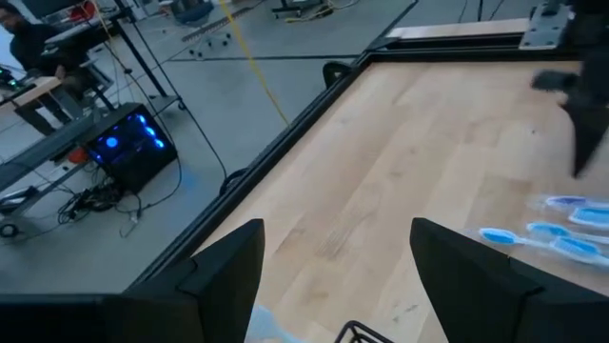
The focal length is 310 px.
- Looking down the gripper's axis, how far ahead of the tips is the toothbrush at pixel (557, 230)?
- Roughly 15.6 cm
- What vertical correction in the tool frame aligns the tool tip with the toothbrush at pixel (557, 230)?
- 9.2 cm down
- how much to nudge the hand left or right for the toothbrush at pixel (557, 230)
- 22.5 cm to the right
